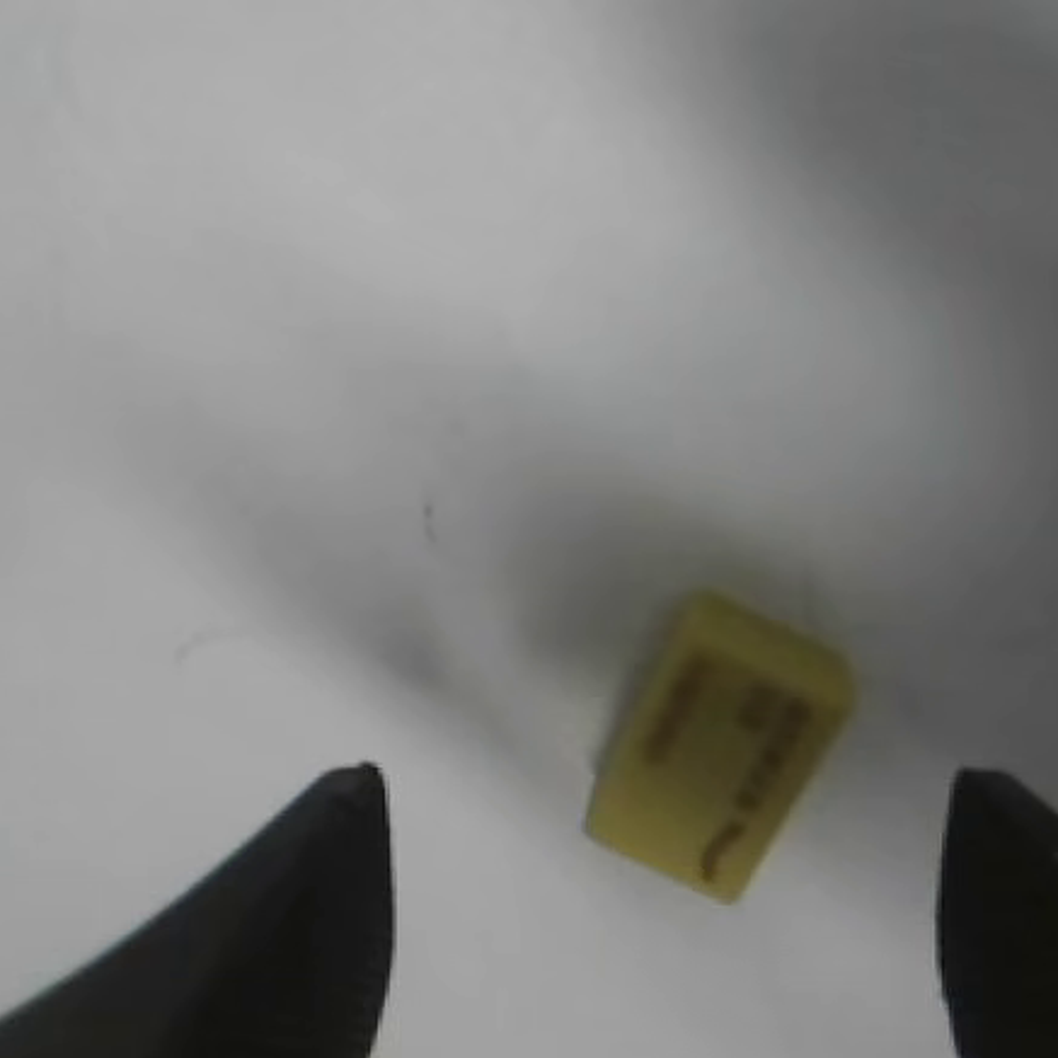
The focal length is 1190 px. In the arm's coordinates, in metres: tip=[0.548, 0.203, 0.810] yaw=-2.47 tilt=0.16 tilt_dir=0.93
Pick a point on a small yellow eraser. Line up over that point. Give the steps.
Small yellow eraser: at (720, 746)
Spot straight below the gripper: (692, 745)
Gap right in the image: about 0.004 m
Gap up in the image: about 0.000 m
Image right, in the arm's axes = (cos(yaw), sin(yaw)) = (cos(-2.47), sin(-2.47)) = (-0.783, -0.622)
Image up, in the arm's axes = (-sin(yaw), cos(yaw)) = (0.622, -0.783)
Move = gap right * image right + gap up * image up = 0.004 * (-0.783, -0.622) + 0.000 * (0.622, -0.783) = (-0.003, -0.002) m
Target = tip + move = (0.548, 0.203) + (-0.003, -0.002) = (0.545, 0.201) m
Length of the move = sqrt((-0.003)^2 + (-0.002)^2) = 0.004 m
Lined up already (within 0.02 m)? 0.004 < 0.02, so yes
